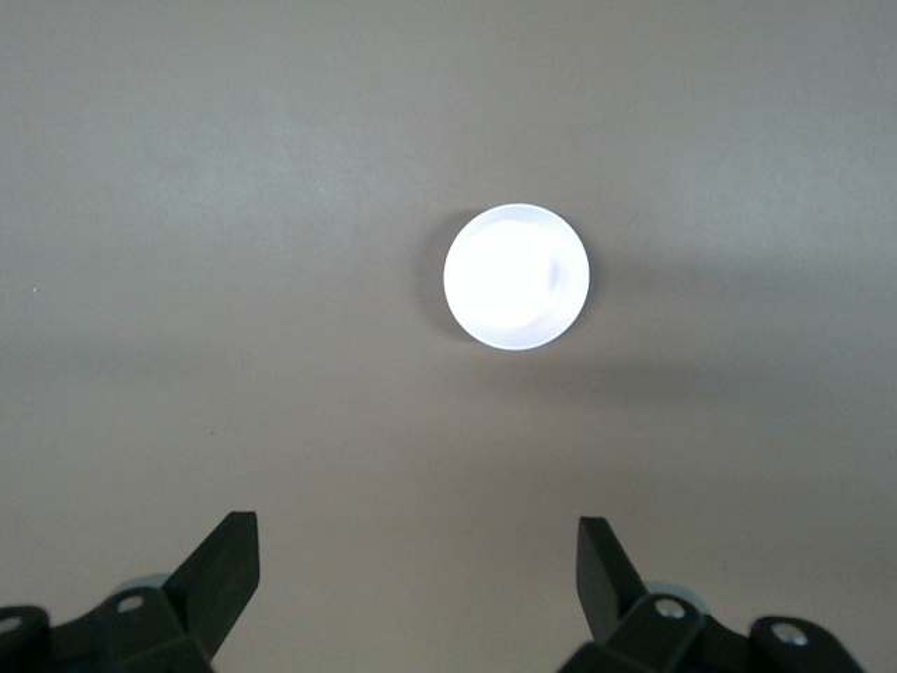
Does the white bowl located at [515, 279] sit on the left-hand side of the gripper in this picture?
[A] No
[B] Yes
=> [A] No
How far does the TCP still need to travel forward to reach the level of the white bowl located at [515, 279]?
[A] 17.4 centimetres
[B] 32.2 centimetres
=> [B] 32.2 centimetres
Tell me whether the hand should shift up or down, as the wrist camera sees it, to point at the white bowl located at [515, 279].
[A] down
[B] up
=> [B] up
